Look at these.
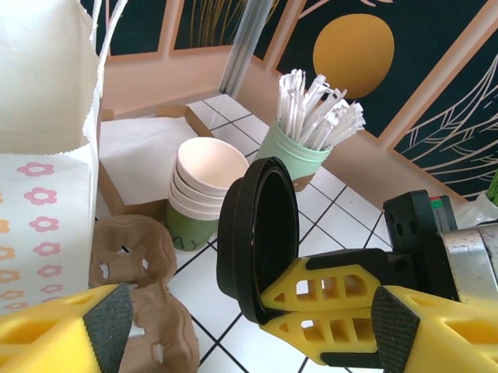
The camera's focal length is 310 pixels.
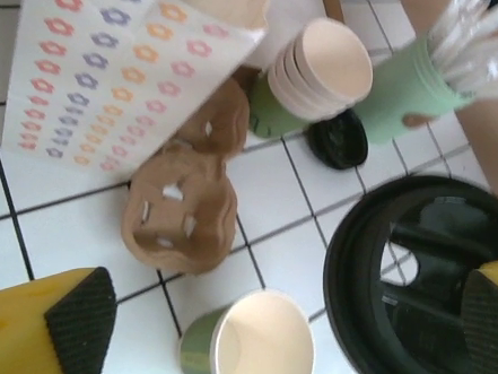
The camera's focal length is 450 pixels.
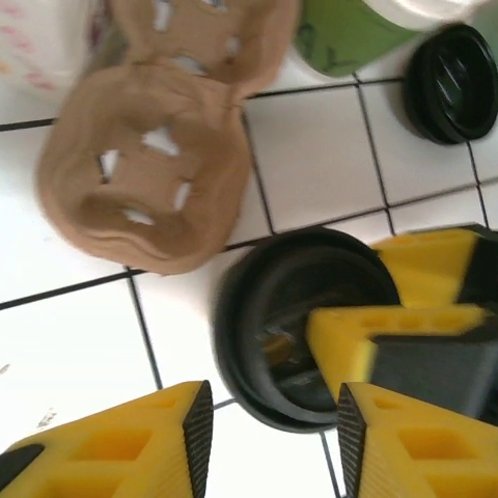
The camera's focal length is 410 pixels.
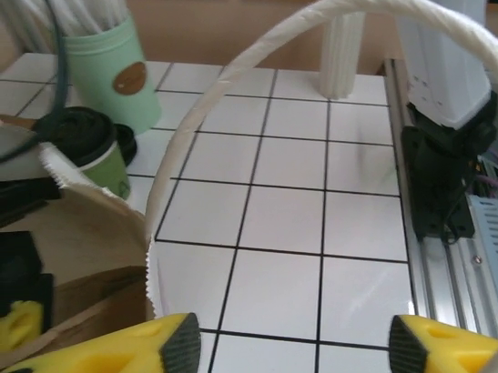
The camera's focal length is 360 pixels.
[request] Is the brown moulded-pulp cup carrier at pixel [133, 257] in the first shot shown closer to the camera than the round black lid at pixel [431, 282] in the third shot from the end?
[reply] nope
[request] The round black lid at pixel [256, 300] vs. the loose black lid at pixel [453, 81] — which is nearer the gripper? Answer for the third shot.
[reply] round black lid
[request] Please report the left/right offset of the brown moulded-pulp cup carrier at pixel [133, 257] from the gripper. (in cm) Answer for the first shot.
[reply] 15.2 left
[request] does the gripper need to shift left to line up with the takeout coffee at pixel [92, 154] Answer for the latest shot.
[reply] yep
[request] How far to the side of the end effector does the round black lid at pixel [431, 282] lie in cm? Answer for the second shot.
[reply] 5.4 right
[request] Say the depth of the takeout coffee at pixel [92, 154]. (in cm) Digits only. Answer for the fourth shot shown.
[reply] 36.9
